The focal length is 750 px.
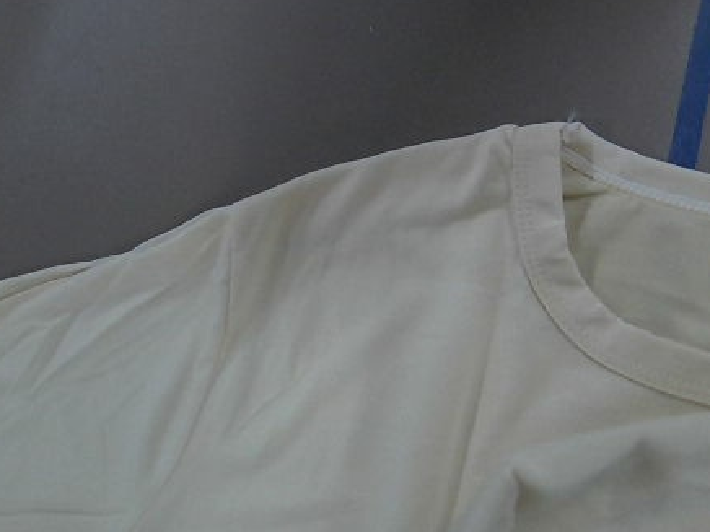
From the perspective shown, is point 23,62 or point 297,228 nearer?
point 297,228

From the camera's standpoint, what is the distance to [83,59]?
0.360 meters

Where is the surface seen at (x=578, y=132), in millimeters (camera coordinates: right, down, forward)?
(88, -53, 293)

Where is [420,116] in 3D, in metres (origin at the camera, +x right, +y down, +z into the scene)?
(0.028, -0.063, 0.311)

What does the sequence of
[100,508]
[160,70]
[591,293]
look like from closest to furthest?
1. [591,293]
2. [100,508]
3. [160,70]

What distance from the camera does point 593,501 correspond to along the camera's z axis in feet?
0.796

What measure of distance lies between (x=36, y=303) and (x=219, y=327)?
8.6 centimetres

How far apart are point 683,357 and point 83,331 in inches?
9.29

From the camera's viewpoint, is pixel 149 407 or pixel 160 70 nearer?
pixel 149 407

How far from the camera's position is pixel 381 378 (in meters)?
0.286

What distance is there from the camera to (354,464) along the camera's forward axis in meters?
0.280

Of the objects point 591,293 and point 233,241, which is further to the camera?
point 233,241

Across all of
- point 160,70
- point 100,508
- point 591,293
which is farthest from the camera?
point 160,70

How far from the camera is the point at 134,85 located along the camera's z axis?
34.9 cm

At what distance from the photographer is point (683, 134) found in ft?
0.929

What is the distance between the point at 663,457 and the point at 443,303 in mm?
92

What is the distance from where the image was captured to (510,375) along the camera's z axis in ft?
0.902

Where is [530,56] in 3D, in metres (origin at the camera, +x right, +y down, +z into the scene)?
(0.072, -0.087, 0.306)

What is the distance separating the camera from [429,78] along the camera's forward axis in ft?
1.031

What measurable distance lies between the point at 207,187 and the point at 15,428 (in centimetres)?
12.7

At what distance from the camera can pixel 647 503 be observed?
243mm

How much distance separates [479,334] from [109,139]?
0.625ft

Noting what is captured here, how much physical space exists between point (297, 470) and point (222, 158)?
136mm
